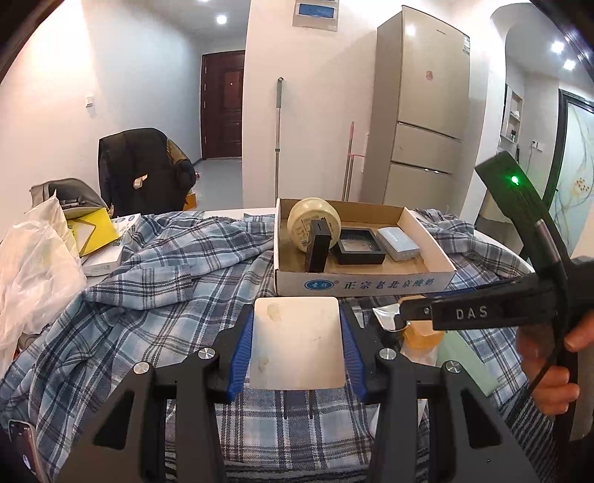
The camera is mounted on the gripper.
**depth check: the point at (425, 354) vs the point at (156, 111), which is farther**
the point at (156, 111)

**The point at (218, 146) — depth?**
about 149.4 inches

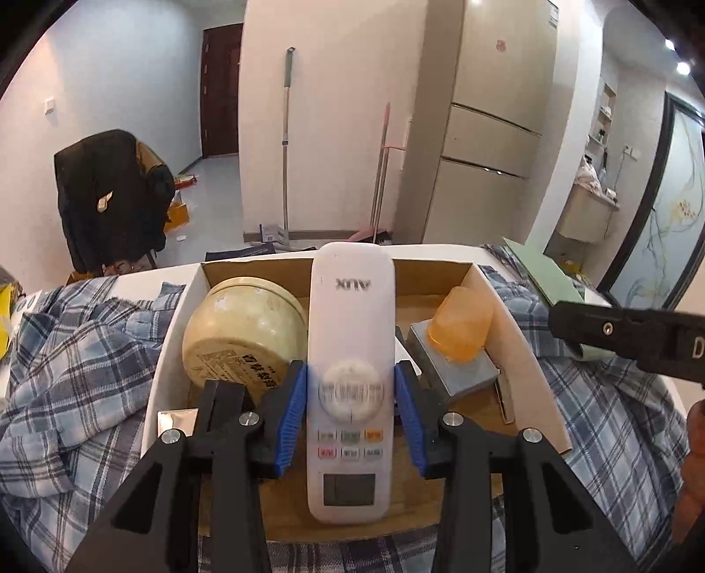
**depth check: the point at (156, 135) vs the point at (350, 159), which is farther**
the point at (156, 135)

**The point at (538, 121) — depth?**
about 33.0 inches

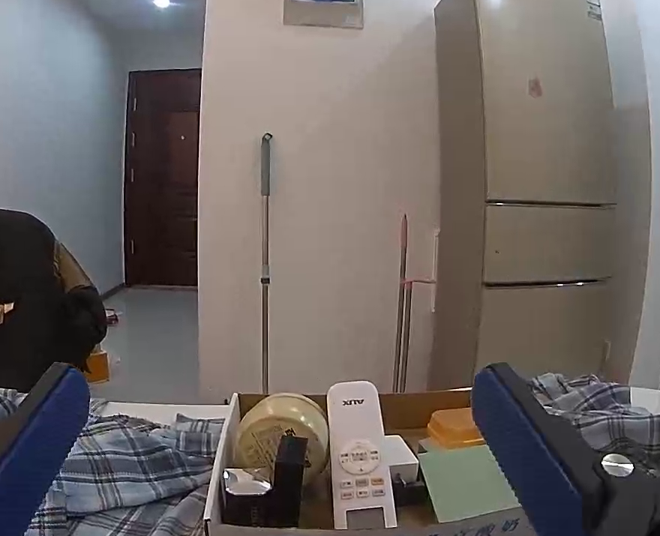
**depth check: the point at (83, 156) vs the point at (393, 92), which is farther**
the point at (83, 156)

**The point at (97, 180) — depth?**
about 137.8 inches

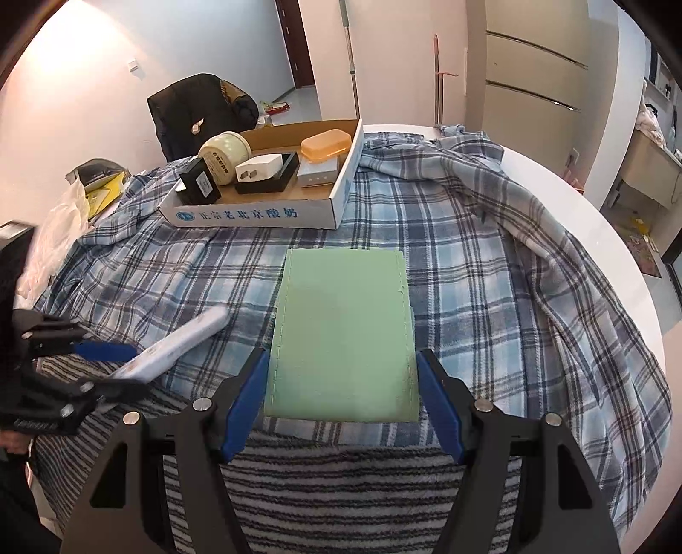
**depth check: the point at (440, 477) vs the point at (394, 220), which is farther**
the point at (394, 220)

**The point at (235, 424) — depth?**
about 2.8 inches

